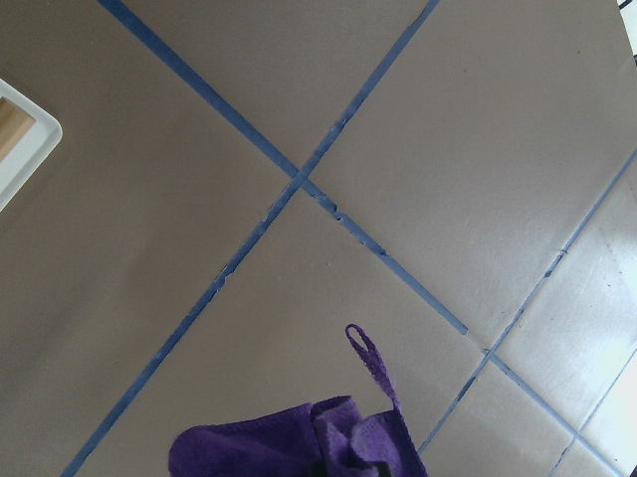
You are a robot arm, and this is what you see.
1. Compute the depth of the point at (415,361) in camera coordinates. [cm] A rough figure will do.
about 54 cm
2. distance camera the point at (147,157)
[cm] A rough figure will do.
about 32 cm
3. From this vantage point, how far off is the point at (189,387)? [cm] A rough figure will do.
about 40 cm
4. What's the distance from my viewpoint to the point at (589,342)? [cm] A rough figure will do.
about 76 cm
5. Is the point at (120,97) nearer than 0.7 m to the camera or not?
yes
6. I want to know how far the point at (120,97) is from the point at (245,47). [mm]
about 94 mm
